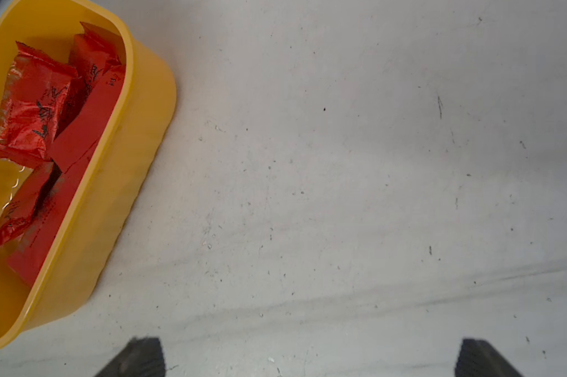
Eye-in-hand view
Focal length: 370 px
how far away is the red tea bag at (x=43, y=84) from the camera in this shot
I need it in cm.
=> 30.0 centimetres
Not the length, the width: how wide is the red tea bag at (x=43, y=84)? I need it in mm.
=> 56 millimetres
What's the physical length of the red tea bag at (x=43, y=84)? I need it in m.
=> 0.084 metres
